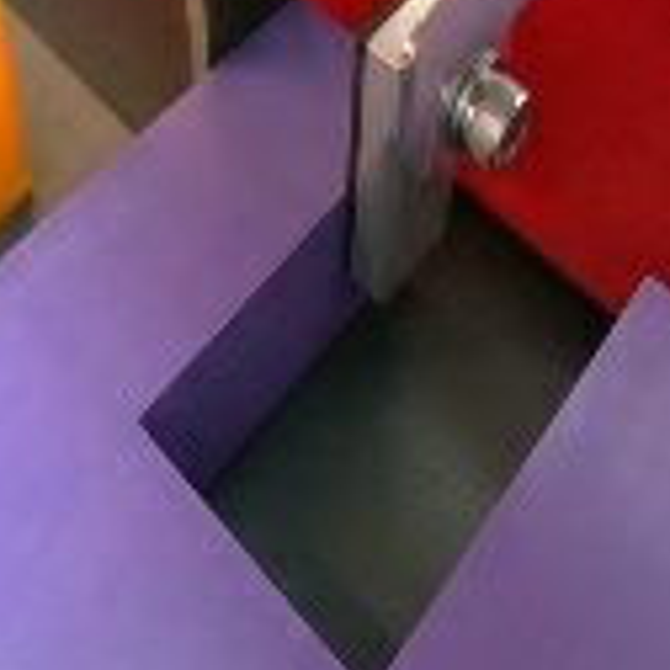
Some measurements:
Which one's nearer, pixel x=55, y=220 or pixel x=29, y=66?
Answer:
Pixel x=55, y=220 is closer to the camera.
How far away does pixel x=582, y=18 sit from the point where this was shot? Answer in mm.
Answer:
Around 132 millimetres.
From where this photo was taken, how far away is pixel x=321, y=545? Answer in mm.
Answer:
About 137 millimetres from the camera.
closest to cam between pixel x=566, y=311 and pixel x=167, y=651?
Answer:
Pixel x=167, y=651 is nearer the lens.
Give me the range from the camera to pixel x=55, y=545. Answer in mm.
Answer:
I'd estimate 108 millimetres.
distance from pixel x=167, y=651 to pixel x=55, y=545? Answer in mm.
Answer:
I'd say 19 millimetres.
